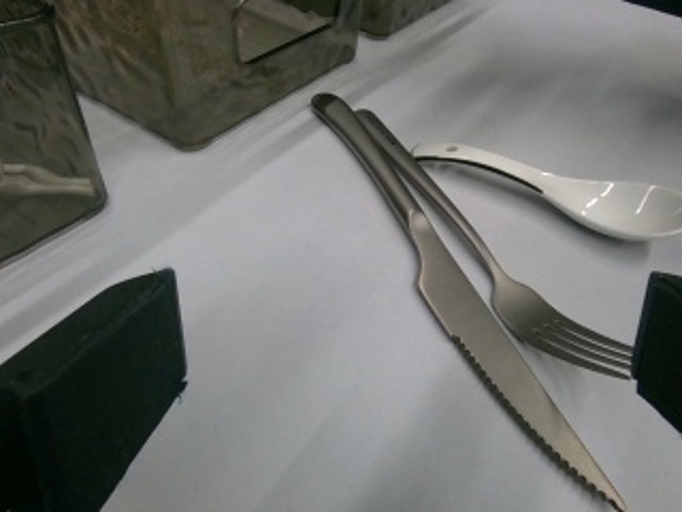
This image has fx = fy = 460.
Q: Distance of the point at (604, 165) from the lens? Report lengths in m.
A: 0.258 m.
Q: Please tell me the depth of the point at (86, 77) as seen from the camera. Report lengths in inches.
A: 9.4 in.
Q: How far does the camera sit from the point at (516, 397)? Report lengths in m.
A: 0.153 m.
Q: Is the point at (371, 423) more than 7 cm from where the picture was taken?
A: Yes.
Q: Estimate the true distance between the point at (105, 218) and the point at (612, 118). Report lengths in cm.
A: 30.4 cm.
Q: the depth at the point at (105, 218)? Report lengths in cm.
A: 19.5 cm.
